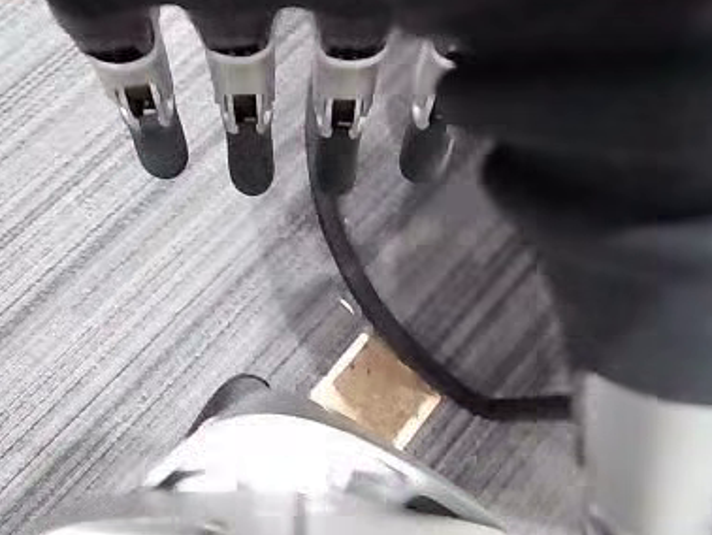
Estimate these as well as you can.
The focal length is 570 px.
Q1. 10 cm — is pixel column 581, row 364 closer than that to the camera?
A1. Yes.

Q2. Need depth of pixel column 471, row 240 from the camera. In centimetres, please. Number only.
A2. 62.7

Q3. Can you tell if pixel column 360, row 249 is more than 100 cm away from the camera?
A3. No.

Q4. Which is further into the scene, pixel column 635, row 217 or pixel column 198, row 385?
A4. pixel column 198, row 385

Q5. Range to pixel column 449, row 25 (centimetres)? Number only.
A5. 7.0

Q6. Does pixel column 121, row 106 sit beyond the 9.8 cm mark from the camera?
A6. Yes.

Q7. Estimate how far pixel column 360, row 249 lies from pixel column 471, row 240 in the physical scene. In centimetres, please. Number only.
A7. 12.2

